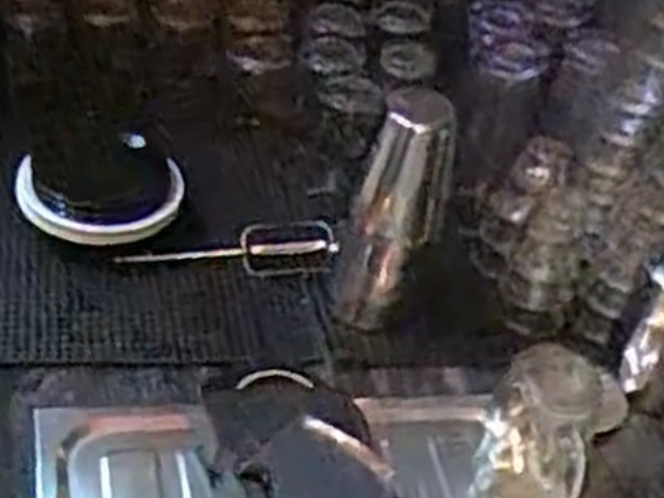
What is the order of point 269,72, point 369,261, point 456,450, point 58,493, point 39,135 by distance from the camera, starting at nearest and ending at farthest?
point 58,493, point 456,450, point 369,261, point 269,72, point 39,135

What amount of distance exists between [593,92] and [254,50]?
0.336 metres

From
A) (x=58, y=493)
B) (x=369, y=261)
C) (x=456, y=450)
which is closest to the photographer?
(x=58, y=493)

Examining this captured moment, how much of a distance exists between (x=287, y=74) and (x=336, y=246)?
0.202 m

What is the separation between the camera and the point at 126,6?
1165 millimetres

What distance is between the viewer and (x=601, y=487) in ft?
3.092

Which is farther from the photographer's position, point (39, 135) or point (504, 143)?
point (39, 135)

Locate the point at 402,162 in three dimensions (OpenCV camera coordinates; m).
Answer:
(0.056, -0.070, 0.915)

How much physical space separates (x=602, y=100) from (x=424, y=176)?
18.8cm

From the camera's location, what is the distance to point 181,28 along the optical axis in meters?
1.185

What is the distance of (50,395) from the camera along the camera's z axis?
2.767 feet

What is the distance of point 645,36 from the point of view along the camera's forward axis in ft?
3.218

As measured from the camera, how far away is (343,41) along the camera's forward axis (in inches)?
42.70

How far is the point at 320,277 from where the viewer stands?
3.295 ft

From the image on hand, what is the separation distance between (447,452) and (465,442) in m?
0.016

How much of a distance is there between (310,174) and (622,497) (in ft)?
1.439

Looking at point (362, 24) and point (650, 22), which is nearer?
point (650, 22)

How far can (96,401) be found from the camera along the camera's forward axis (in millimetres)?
855

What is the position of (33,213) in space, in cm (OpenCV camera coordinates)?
(-26.9, -3.3, 96.2)

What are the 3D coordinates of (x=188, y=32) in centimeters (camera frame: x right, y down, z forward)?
(-15.3, -23.1, 116.6)

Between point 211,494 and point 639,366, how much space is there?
38.0 cm

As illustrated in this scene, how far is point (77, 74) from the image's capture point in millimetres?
1179

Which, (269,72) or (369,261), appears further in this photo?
(269,72)
